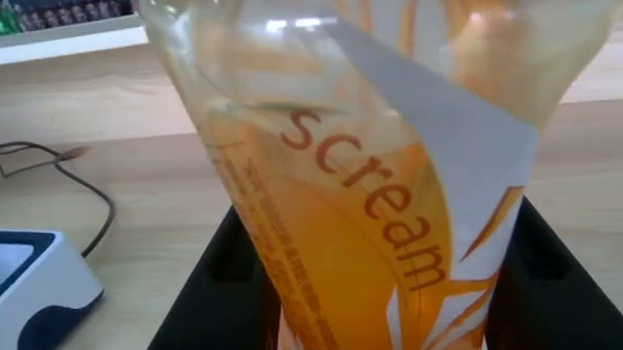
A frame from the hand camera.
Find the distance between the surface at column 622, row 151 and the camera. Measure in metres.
0.391

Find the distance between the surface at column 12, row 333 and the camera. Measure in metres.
0.286

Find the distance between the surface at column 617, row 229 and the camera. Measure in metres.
0.306

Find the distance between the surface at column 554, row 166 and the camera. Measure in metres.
0.390

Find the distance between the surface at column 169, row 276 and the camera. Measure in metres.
0.366

